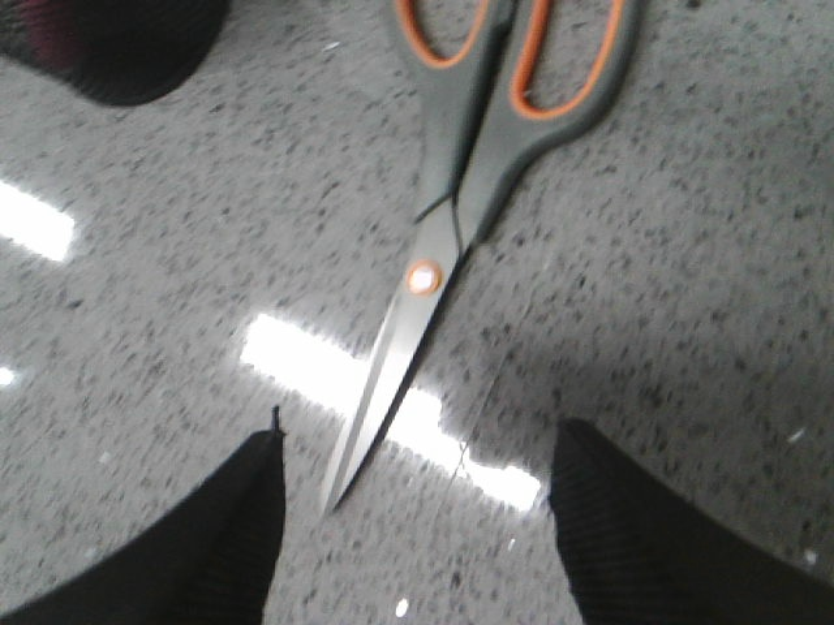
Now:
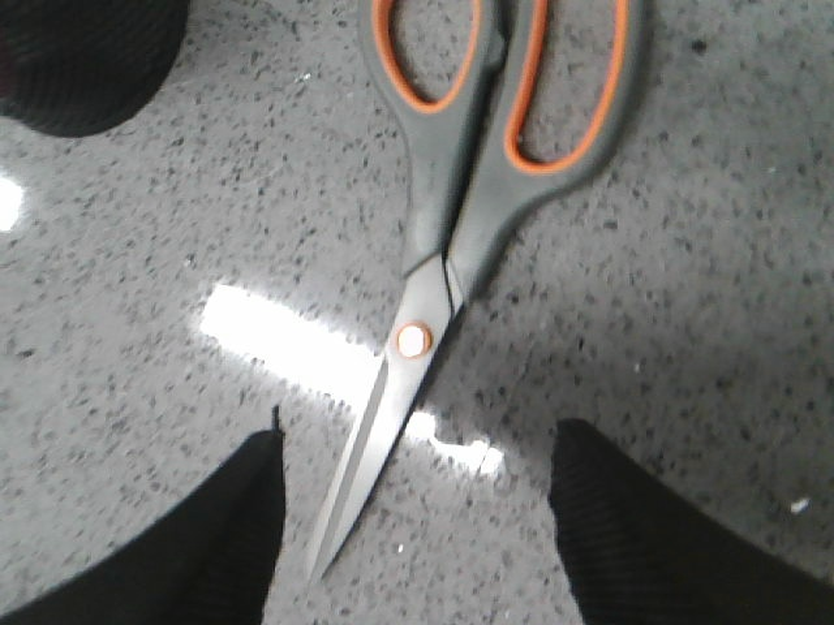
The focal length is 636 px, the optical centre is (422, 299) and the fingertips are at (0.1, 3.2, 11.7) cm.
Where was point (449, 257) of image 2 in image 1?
[458, 201]
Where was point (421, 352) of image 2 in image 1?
[431, 287]
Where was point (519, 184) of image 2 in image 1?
[525, 129]
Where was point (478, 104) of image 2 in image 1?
[489, 61]
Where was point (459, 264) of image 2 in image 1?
[468, 206]
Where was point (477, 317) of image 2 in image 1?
[484, 259]
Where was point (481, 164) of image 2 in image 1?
[490, 115]
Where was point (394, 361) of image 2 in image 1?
[404, 301]
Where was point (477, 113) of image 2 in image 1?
[487, 70]
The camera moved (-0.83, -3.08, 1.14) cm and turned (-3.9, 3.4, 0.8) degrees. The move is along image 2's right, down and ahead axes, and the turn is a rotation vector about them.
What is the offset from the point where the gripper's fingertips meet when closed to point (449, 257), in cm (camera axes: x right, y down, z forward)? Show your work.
Match in image 1: (458, 201)
Lens distortion: small
Corrected for the turn = (458, 201) rotated by (3.9, -3.4, -0.8) degrees = (419, 156)
Parallax in y = 156 - 257 = -101 px
Pixels from centre = 156 - 299 = -143 px
Depth = (focal length * move down - pixels from centre * move ahead) / parallax = (636 * (-3.08) - (-143) * 1.14) / (-101) = (-1958.88 - (-163.02)) / (-101) = -1795.86 / (-101) = 17.8 cm
Right of the camera = (x - centre x) * depth / focal length = (449 - 422) * 17.8 / 636 = 0.8 cm
Down from the camera = (y - centre y) * depth / focal length = (257 - 299) * 17.8 / 636 = -1.2 cm
From the fingertips = (right, down, depth) - fingertips = (0.8, -1.2, 17.8) - (0.1, 3.2, 11.7) = (0.7, -4.4, 6.1) cm
If I closed now, would that point be between the fingertips? no
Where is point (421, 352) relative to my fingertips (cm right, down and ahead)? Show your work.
Match in image 1: (431, 287)
Lens distortion: small
Corrected for the turn = (431, 287) rotated by (3.9, -3.4, -0.8) degrees = (393, 244)
Parallax in y = 244 - 352 = -108 px
Pixels from centre = 244 - 299 = -55 px
Depth = (focal length * move down - pixels from centre * move ahead) / parallax = (636 * (-3.08) - (-55) * 1.14) / (-108) = (-1958.88 - (-62.7)) / (-108) = -1896.18 / (-108) = 17.6 cm
Right of the camera = (x - centre x) * depth / focal length = (421 - 422) * 17.6 / 636 = 0.0 cm
Down from the camera = (y - centre y) * depth / focal length = (352 - 299) * 17.6 / 636 = 1.5 cm
From the fingertips = (right, down, depth) - fingertips = (0.0, 1.5, 17.6) - (0.1, 3.2, 11.7) = (-0.1, -1.7, 5.9) cm
If I closed now, would that point be between the fingertips? no
